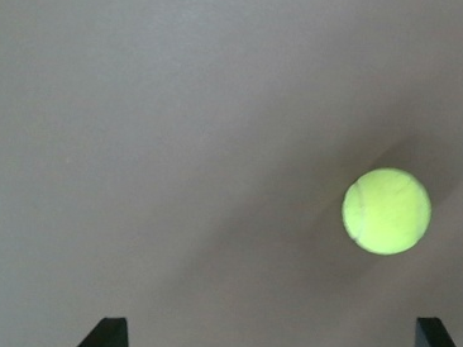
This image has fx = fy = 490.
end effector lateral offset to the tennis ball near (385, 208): 7.0 centimetres right
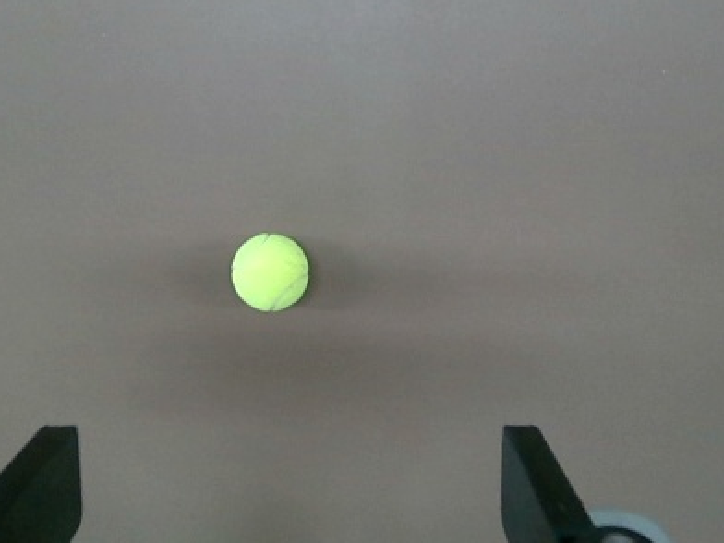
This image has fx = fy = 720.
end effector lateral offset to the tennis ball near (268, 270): 4.8 centimetres left
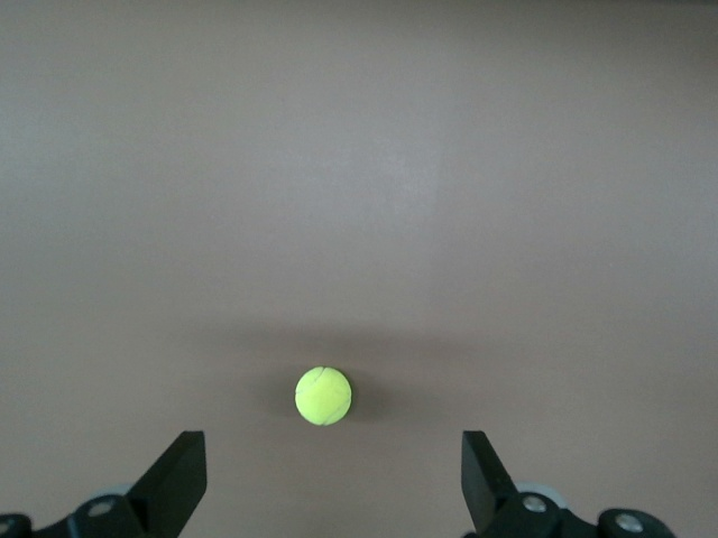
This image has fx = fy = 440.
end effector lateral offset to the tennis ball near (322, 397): 3.5 centimetres left
